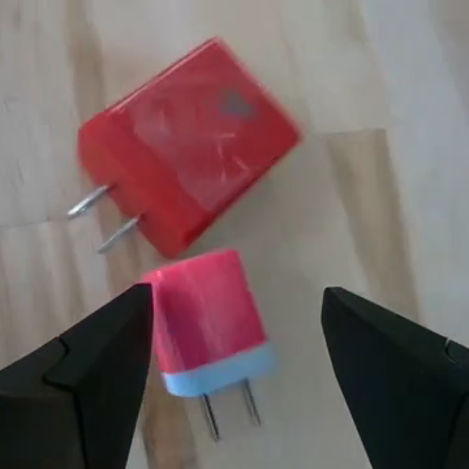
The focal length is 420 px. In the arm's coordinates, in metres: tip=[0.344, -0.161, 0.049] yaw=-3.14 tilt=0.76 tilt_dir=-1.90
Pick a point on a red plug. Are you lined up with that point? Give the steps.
Red plug: at (179, 147)
Where the gripper would land if lowered vertically: (234, 313)
Offset right in the image ≈ -0.017 m
Offset up in the image ≈ 0.046 m
Image right, in the arm's axes = (cos(yaw), sin(yaw)) = (cos(-3.14), sin(-3.14)) = (-1.000, -0.002)
Image up, in the arm's axes = (-sin(yaw), cos(yaw)) = (0.002, -1.000)
Move = offset right · image right + offset up · image up = -0.017 · (-1.000, -0.002) + 0.046 · (0.002, -1.000) = (0.017, -0.046) m
New position = tip + move = (0.344, -0.161) + (0.017, -0.046) = (0.361, -0.207) m
Length of the move = √(0.017² + (-0.046)²) = 0.049 m
Lined up (within 0.02 m)? 0.049 ≥ 0.02, so no
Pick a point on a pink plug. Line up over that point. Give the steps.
Pink plug: at (214, 353)
Where the gripper would land if lowered vertically: (234, 313)
Offset right in the image ≈ -0.005 m
Offset up in the image ≈ -0.010 m
Image right, in the arm's axes = (cos(yaw), sin(yaw)) = (cos(-3.14), sin(-3.14)) = (-1.000, -0.002)
Image up, in the arm's axes = (-sin(yaw), cos(yaw)) = (0.002, -1.000)
Move = offset right · image right + offset up · image up = -0.005 · (-1.000, -0.002) + (-0.010) · (0.002, -1.000) = (0.005, 0.010) m
New position = tip + move = (0.344, -0.161) + (0.005, 0.010) = (0.349, -0.151) m
Length of the move = √(0.005² + 0.010²) = 0.011 m
Lined up already (within 0.02 m)? 0.011 < 0.02, so yes
